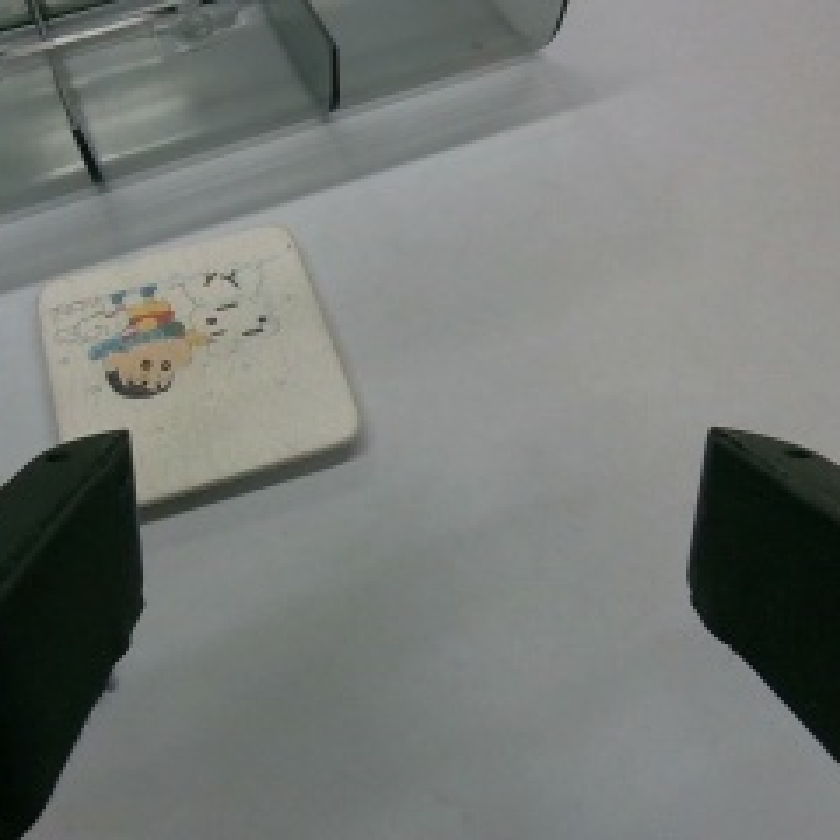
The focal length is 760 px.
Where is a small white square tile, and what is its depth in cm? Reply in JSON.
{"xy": [197, 362], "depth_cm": 15.9}
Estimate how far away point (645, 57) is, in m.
0.21
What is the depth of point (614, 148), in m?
0.19
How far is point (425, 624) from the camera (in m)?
0.14
